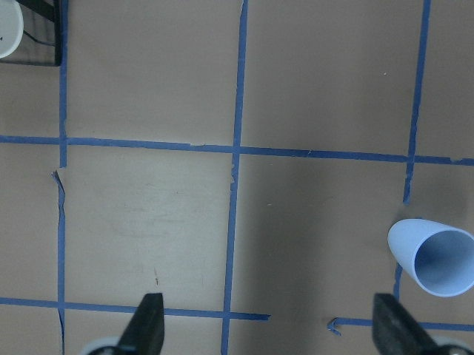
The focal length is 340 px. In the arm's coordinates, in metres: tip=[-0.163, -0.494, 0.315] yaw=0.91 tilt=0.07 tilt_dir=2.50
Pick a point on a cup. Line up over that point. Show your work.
Cup: at (433, 251)
Spot straight below the gripper: (250, 209)
Error right in the image: about 0.244 m
Error up in the image: about -0.060 m
Image right, in the arm's axes = (cos(yaw), sin(yaw)) = (cos(0.91), sin(0.91)) = (0.614, 0.790)
Image up, in the arm's axes = (-sin(yaw), cos(yaw)) = (-0.790, 0.614)
Move = error right * image right + error up * image up = 0.244 * (0.614, 0.790) + (-0.060) * (-0.790, 0.614) = (0.197, 0.156) m
Goal = tip + move = (-0.163, -0.494) + (0.197, 0.156) = (0.034, -0.338) m
Distance to move = sqrt(0.197^2 + 0.156^2) = 0.251 m
Lined up already (within 0.02 m)? 0.251 >= 0.02, so no
